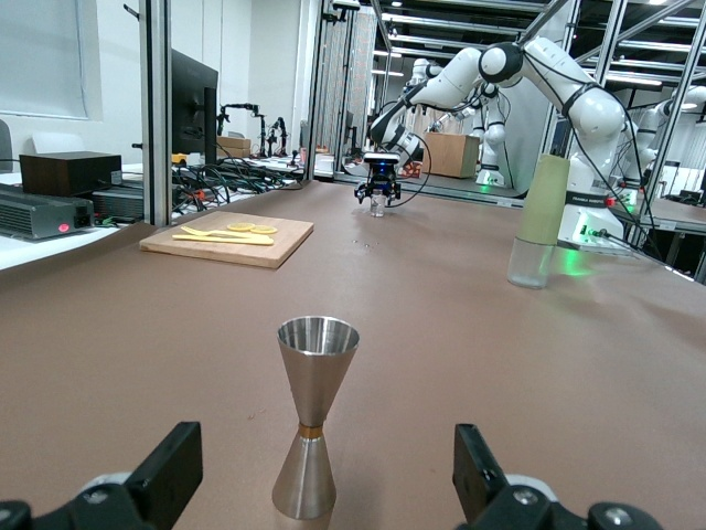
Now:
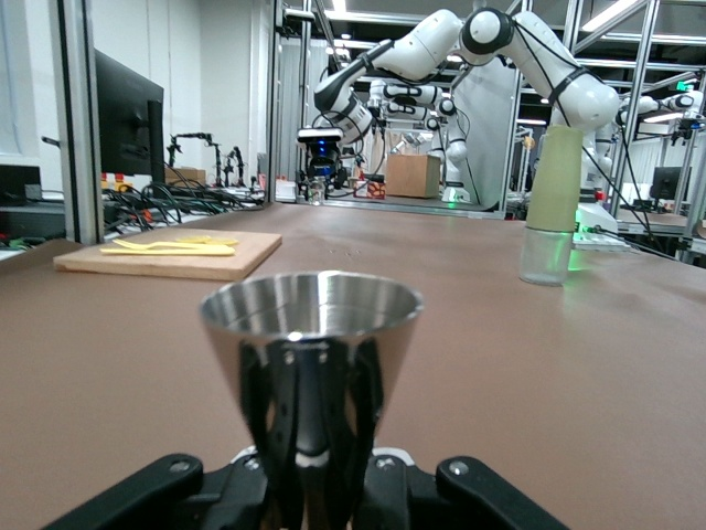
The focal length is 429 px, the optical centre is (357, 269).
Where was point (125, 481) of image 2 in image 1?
on the gripper
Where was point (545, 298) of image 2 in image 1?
[520, 300]
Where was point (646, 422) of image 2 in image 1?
[536, 399]
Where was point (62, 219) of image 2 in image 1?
[141, 203]
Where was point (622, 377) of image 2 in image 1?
[541, 368]
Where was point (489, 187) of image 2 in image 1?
[523, 171]
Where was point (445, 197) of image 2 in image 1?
[479, 179]
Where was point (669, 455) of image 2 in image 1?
[535, 418]
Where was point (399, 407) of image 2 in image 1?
[372, 374]
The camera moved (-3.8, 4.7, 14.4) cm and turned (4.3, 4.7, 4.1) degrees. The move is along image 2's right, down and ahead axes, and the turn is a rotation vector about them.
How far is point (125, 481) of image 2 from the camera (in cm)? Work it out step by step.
In image 1: it moves with the camera, so can't triangulate
Estimated depth ~ 10.9 cm
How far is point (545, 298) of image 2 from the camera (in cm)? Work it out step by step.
In image 1: (520, 300)
Lens distortion: small
With the camera's turn undone = (520, 300) rotated by (-4.3, -4.7, -4.1) degrees = (485, 321)
Parallax in x = 485 - 545 = -60 px
Pixels from centre = 485 - 357 = 128 px
Depth = (focal length * move right - pixels from centre * move ahead) / parallax = (429 * (-3.8) - 128 * 14.4) / (-60) = (-1630.2 - 1843.2) / (-60) = -3473.4 / (-60) = 57.9 cm
